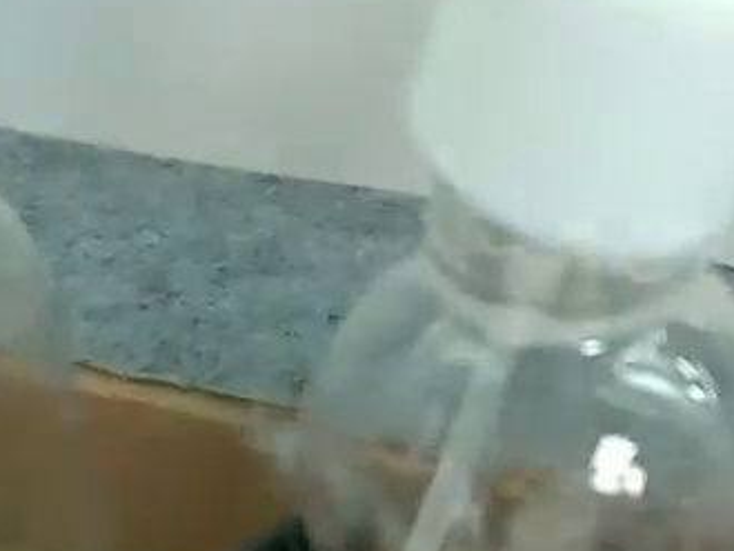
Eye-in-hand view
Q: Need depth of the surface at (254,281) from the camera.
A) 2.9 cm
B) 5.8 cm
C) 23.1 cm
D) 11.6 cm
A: C
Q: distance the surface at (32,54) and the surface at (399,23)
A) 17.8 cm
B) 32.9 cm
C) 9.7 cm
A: C
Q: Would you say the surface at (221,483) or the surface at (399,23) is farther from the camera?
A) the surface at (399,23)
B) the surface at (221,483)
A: A
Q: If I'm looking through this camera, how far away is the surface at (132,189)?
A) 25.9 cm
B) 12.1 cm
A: A
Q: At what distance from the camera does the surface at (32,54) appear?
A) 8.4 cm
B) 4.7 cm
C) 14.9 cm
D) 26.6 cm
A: D
